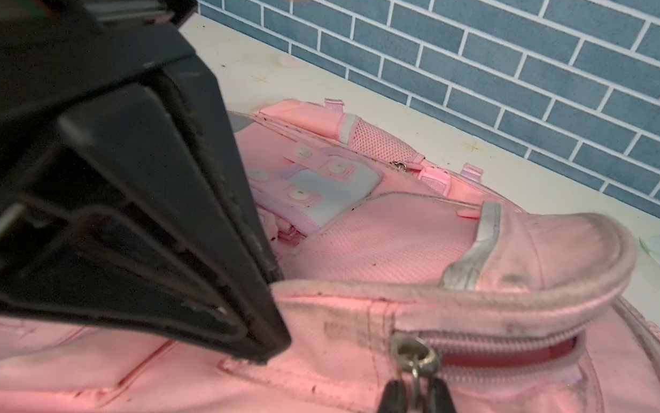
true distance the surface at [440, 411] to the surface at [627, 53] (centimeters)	52
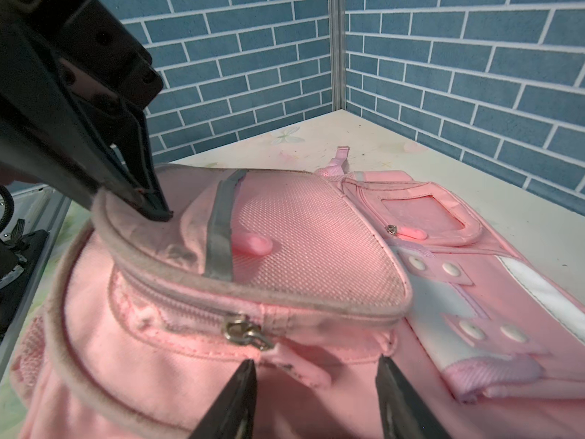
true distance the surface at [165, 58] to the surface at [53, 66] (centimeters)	59
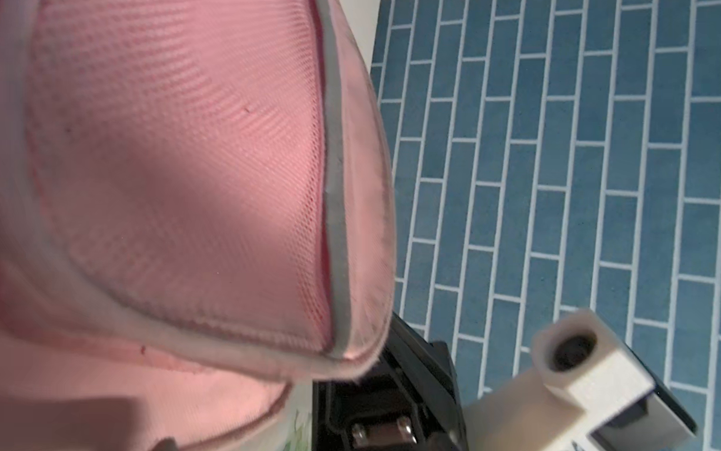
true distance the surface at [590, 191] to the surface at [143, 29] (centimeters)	64
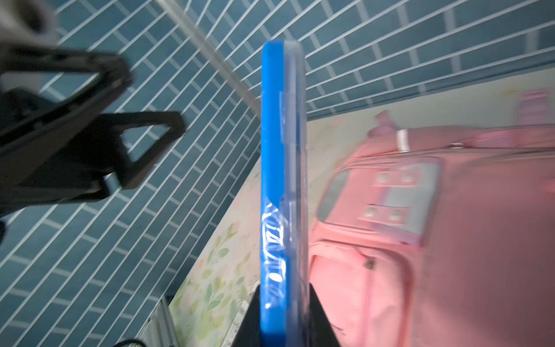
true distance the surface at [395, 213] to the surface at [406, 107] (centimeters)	30
